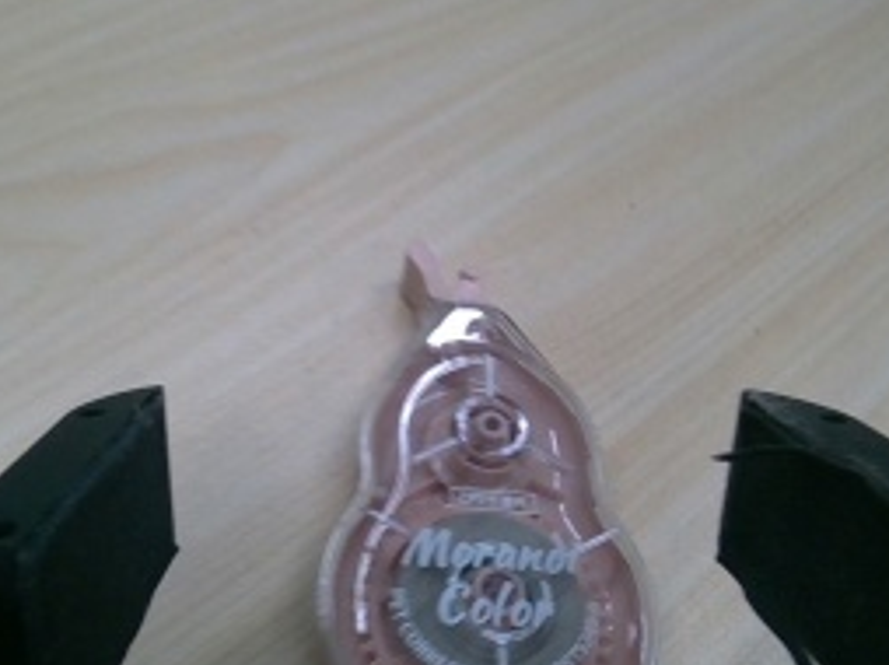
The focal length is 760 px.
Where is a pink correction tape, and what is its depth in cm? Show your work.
Pixel: (481, 589)
Edge pixels: (360, 497), (639, 576)
Span in the image = √((639 - 360)² + (576 - 497)²) = 290 px
Actual span ≈ 4.5 cm
Distance from the camera = focal length × actual span / span in the image = 760 × 4.5 / 290 = 11.8 cm
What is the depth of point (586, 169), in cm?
18.7
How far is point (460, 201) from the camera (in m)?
0.18
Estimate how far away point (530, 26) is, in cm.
21.6
